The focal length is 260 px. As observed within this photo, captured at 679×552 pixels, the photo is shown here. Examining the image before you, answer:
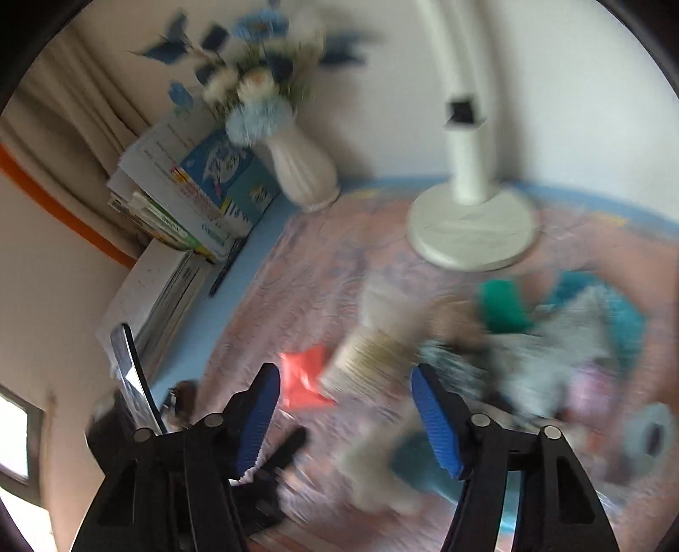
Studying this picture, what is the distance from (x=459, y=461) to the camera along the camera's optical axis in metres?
0.061

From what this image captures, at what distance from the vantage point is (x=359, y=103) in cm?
29.5

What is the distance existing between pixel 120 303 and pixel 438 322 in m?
0.664

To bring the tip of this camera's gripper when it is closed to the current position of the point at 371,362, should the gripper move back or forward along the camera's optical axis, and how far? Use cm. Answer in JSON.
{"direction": "forward", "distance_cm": 7.1}

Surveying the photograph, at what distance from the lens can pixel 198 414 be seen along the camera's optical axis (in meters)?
0.300

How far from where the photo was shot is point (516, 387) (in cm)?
14.7

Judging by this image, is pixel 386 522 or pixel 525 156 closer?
pixel 386 522

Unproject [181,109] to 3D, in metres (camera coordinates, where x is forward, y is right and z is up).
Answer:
(0.316, -0.294, 0.349)

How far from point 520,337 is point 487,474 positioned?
0.475ft

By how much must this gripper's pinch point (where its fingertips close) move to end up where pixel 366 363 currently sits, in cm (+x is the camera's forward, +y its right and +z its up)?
(7.1, 1.8, -1.3)

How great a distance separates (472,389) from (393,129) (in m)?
0.348

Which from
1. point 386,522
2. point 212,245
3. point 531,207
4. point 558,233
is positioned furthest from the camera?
point 212,245

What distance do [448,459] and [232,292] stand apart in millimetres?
421

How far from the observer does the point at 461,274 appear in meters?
0.250

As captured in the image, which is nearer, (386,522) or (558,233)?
(386,522)

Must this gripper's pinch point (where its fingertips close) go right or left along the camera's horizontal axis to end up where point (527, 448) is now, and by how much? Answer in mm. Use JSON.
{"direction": "right", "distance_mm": 59}

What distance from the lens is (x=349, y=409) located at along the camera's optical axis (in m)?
0.231

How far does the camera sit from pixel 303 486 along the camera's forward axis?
0.205 meters

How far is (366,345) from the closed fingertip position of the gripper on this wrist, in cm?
7.9

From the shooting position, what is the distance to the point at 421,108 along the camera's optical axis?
0.267 meters

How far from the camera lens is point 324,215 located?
1.307ft

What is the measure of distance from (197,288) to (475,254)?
19.30 inches

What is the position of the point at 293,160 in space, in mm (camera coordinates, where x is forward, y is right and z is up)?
(352, -75, 212)

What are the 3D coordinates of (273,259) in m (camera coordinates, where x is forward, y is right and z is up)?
(0.385, -0.104, 0.062)

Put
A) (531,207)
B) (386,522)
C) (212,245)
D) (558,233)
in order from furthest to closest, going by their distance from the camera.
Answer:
(212,245)
(531,207)
(558,233)
(386,522)

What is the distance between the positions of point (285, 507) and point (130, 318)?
48.9 cm

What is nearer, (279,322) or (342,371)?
(342,371)
